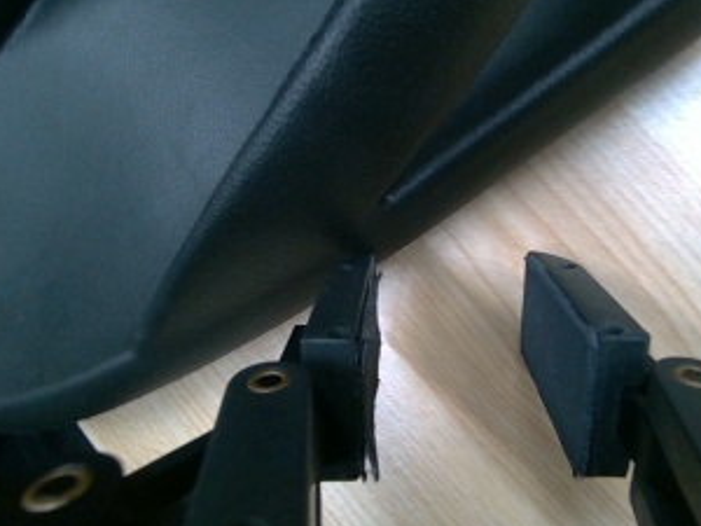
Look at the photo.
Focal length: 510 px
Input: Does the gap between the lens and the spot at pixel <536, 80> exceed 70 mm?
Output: yes
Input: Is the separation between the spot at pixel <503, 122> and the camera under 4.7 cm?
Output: no
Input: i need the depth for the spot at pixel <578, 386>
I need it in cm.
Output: Close to 7.0 cm.
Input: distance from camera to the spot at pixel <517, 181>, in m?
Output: Roughly 0.114 m.
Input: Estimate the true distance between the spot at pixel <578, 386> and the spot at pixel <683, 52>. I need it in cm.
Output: Around 8.3 cm, point to point.
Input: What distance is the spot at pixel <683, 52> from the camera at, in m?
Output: Approximately 0.103 m.
